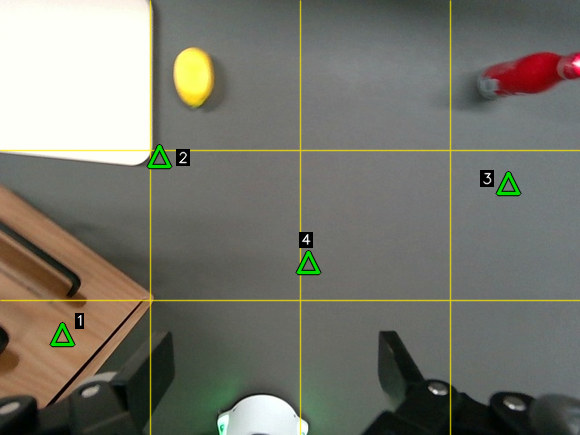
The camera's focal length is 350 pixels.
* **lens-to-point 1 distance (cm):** 45.9
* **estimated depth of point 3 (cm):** 61.0
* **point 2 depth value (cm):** 59.3
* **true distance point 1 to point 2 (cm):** 30.3
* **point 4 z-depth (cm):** 64.7
